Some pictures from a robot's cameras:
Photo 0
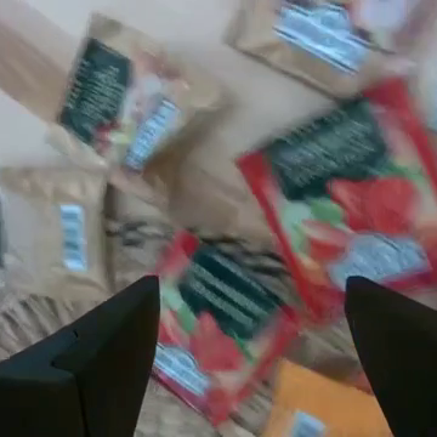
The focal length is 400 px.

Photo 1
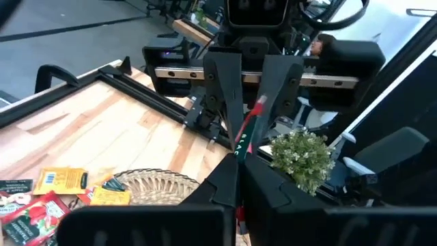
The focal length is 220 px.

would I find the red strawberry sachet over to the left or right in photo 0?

Right

